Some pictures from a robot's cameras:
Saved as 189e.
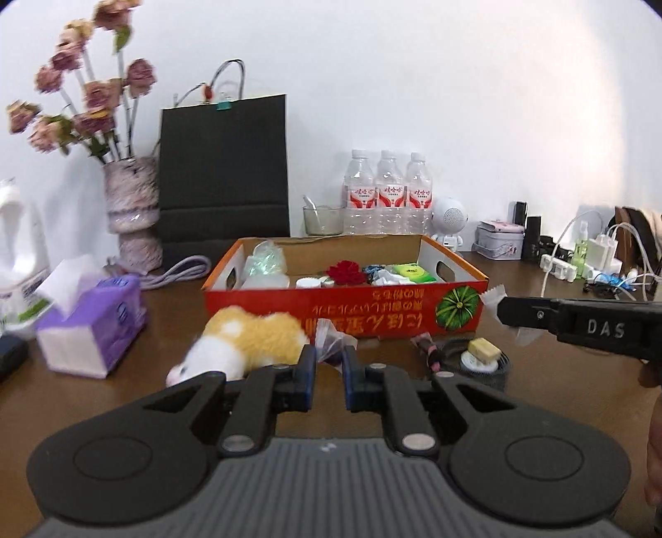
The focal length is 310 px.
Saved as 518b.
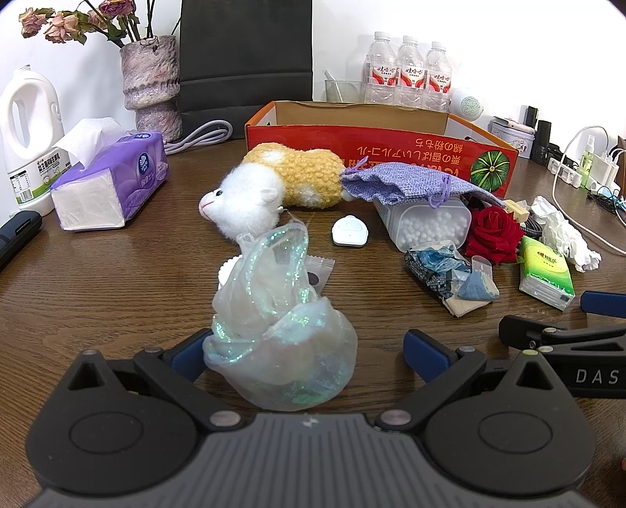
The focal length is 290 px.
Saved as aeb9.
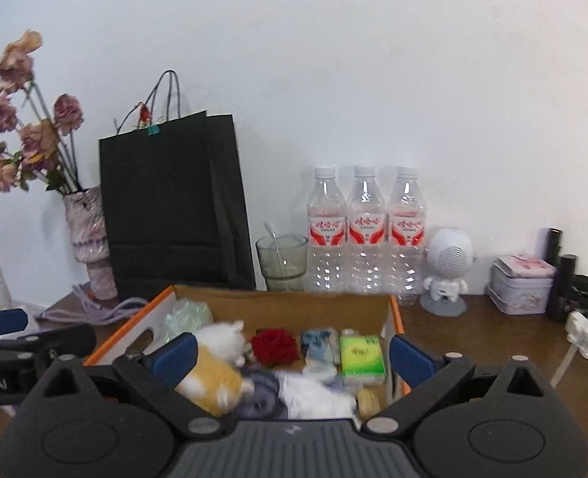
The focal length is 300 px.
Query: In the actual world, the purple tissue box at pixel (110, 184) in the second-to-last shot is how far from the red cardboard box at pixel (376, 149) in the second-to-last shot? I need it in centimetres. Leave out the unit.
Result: 26.7
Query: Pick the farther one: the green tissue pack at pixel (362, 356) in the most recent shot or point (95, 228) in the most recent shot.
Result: point (95, 228) in the most recent shot
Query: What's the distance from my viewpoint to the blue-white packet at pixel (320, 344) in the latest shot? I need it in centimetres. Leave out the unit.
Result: 35.8
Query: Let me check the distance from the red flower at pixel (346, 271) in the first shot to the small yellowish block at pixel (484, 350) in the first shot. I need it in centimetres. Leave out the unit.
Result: 24.8
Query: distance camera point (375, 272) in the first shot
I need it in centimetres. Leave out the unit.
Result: 49.6
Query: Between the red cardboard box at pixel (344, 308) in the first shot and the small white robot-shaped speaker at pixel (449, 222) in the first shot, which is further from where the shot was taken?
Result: small white robot-shaped speaker
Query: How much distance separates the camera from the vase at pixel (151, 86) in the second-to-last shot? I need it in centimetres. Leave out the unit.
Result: 42.9
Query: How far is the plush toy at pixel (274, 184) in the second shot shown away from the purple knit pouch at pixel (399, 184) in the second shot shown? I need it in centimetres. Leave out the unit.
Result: 9.7
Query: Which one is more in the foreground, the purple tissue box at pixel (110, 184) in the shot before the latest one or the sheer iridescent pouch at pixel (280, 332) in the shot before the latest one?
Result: sheer iridescent pouch
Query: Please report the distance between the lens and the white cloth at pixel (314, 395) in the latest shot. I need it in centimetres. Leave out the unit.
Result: 25.9
